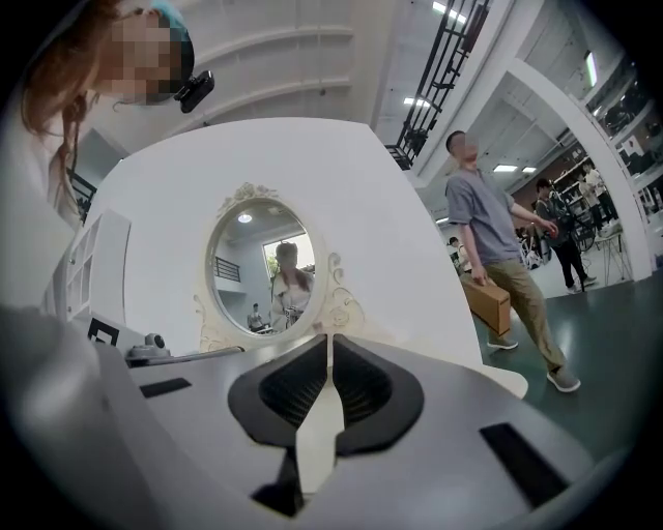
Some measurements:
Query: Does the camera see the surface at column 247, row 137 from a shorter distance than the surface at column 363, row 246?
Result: no
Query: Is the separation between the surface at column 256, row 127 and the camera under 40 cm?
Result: no
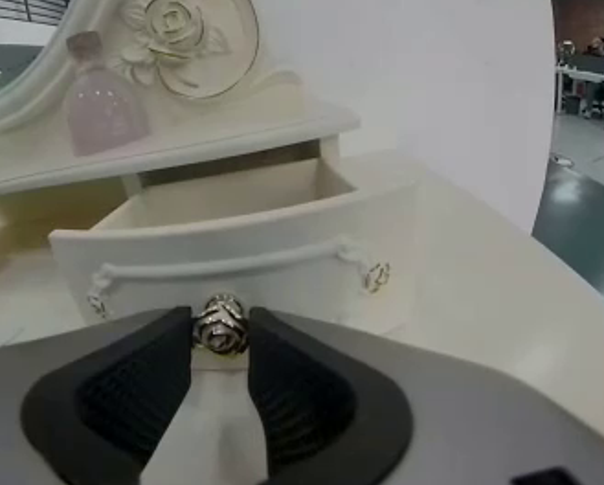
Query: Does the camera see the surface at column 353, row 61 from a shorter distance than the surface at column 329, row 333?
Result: no
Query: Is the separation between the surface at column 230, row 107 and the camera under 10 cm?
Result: no
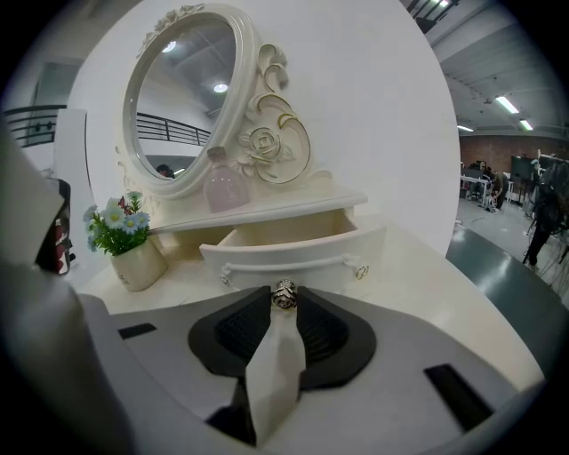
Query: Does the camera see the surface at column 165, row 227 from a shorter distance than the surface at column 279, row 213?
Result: no
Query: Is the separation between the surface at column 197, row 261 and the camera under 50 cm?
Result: yes
